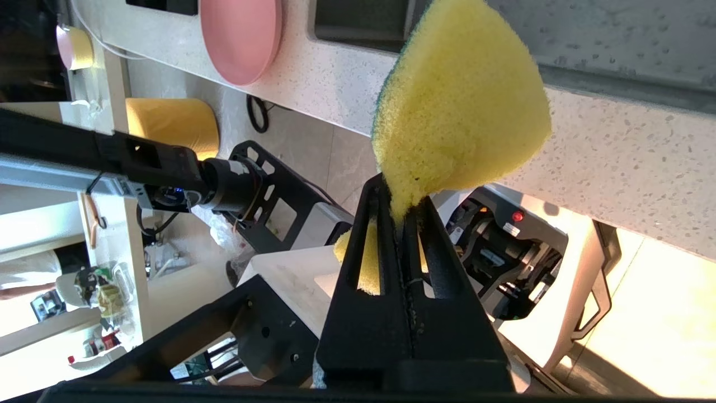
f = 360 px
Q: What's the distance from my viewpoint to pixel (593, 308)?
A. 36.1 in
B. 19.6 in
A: A
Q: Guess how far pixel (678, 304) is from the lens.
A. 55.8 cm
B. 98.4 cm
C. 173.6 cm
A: B
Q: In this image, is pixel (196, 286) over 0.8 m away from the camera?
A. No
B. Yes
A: B
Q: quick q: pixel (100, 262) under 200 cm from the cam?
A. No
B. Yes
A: B
